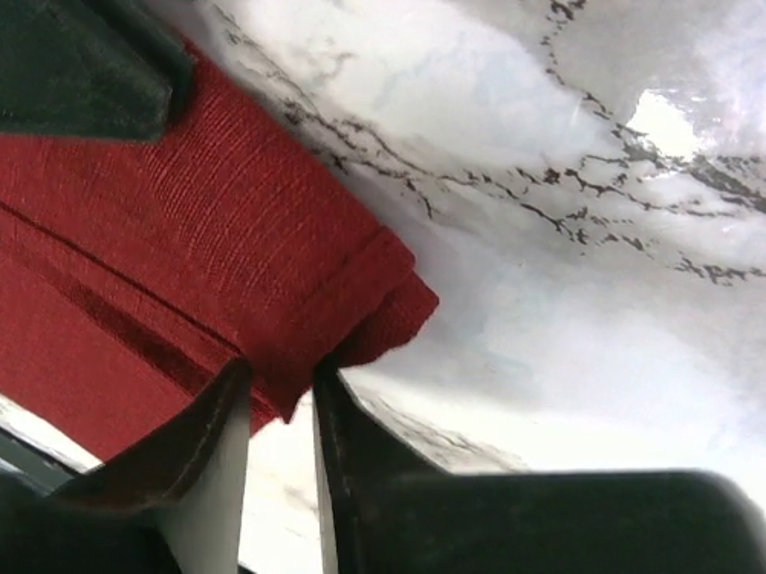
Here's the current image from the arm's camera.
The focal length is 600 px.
Compared with the fingertips, the cloth at pixel (x=89, y=277) sits off to the side by 48 mm to the left.
Along the tool axis, the cloth at pixel (x=89, y=277) sits beyond the tool tip by 20 mm.
